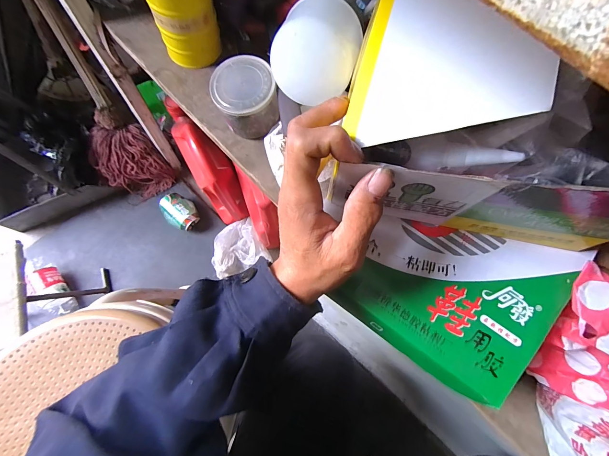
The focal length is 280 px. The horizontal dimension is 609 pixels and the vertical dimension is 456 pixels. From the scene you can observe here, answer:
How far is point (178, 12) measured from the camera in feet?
1.152

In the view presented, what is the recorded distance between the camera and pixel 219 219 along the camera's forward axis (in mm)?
767

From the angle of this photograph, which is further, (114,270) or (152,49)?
(114,270)

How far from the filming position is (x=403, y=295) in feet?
0.905

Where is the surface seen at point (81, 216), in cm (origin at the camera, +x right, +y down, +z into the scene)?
(-56.5, -2.9, 70.3)

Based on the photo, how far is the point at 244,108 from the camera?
1.131 ft

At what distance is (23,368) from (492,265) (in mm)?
484

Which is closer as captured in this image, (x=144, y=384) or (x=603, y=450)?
(x=144, y=384)

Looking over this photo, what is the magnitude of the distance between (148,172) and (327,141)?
2.322 feet

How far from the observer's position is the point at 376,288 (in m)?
0.276

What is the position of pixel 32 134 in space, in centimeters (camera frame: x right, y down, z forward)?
(-62.5, -21.4, 63.7)

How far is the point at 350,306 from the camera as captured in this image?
0.936ft

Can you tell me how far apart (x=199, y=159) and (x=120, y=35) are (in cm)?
22.2

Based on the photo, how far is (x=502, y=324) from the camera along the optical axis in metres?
0.269

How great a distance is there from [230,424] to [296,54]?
0.447 meters

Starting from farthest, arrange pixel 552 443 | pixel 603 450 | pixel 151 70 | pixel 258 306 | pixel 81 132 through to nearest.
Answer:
pixel 81 132 > pixel 151 70 > pixel 552 443 > pixel 603 450 > pixel 258 306

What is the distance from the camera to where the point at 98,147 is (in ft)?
2.203

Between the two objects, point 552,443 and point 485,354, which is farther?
point 552,443

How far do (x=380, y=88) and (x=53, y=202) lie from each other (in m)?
0.794

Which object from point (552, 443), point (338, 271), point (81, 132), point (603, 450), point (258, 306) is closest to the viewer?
point (338, 271)

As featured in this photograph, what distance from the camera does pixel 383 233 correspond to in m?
0.284

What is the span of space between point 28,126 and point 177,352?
2.550ft

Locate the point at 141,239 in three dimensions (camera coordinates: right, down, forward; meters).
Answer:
(-0.425, 0.029, 0.725)
